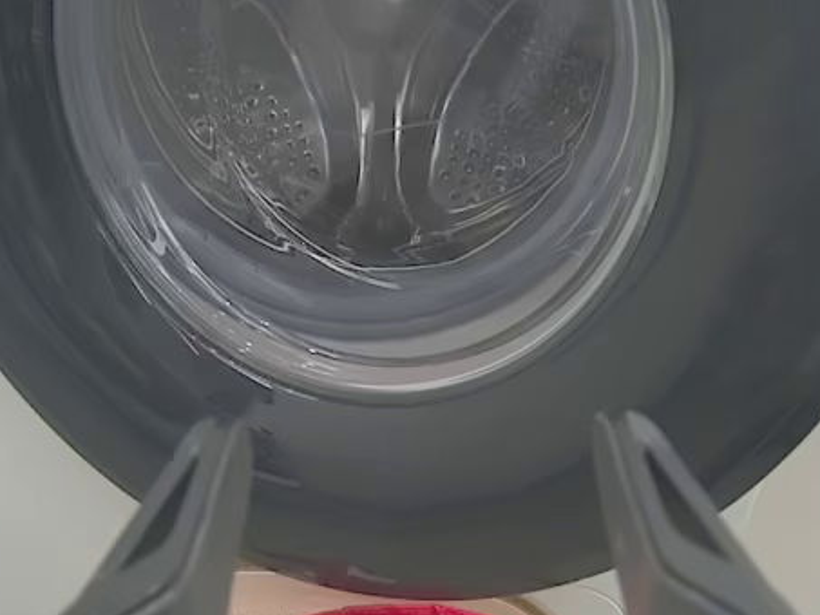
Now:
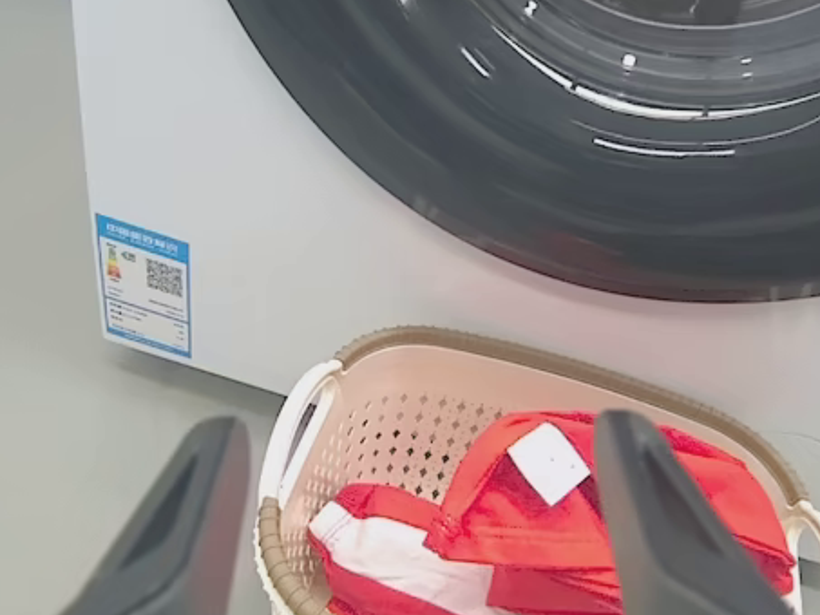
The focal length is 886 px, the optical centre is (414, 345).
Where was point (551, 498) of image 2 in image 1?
out of view
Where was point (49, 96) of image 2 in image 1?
out of view
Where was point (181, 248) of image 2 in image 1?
out of view
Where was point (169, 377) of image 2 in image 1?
out of view
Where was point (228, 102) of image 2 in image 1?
out of view
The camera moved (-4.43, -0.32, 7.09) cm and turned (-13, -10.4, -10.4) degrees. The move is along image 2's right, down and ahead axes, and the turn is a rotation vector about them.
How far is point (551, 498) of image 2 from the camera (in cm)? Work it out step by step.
Same point in image 1: out of view, so can't triangulate
Depth by eye ≈ 39.3 cm
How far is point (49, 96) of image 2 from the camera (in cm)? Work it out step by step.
Same point in image 1: out of view, so can't triangulate
Depth by eye ≈ 82.6 cm
